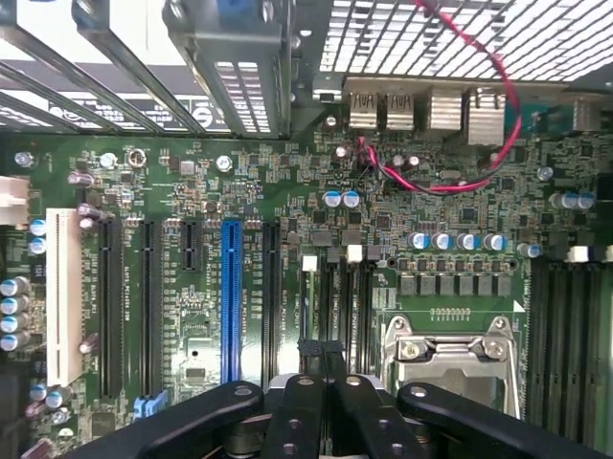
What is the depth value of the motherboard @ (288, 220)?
approximately 19.6 cm
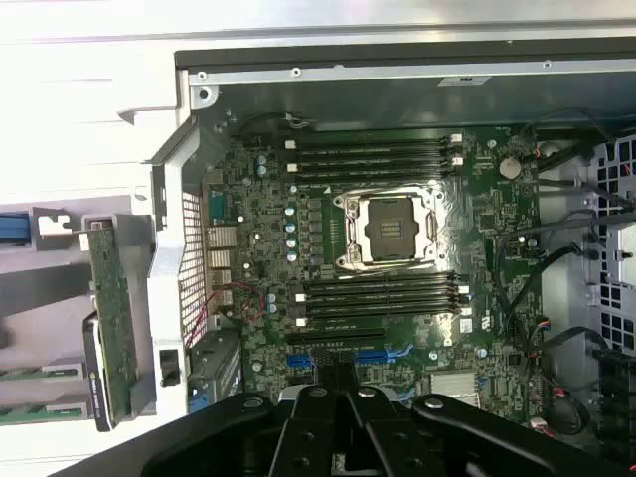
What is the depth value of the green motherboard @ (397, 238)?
approximately 35.9 cm
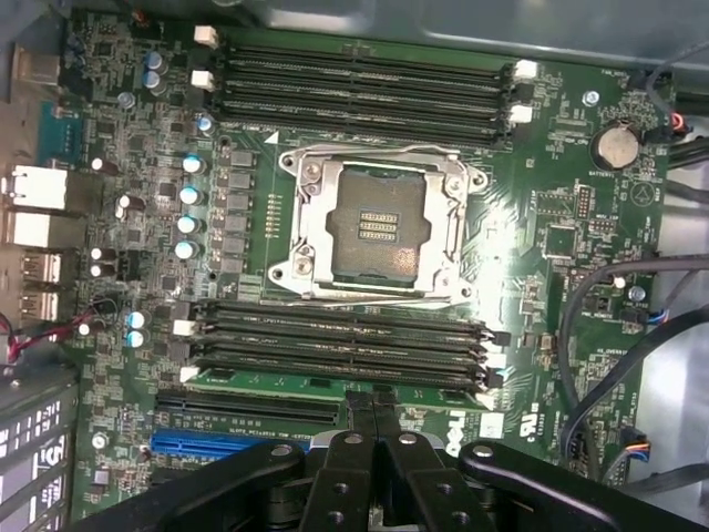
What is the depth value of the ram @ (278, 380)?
approximately 20.3 cm
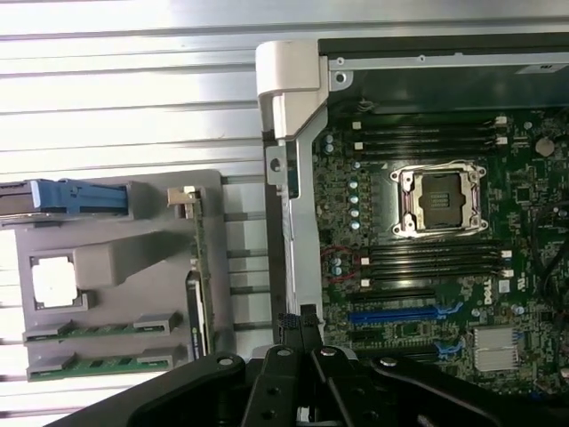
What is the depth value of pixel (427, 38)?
approximately 20.9 cm
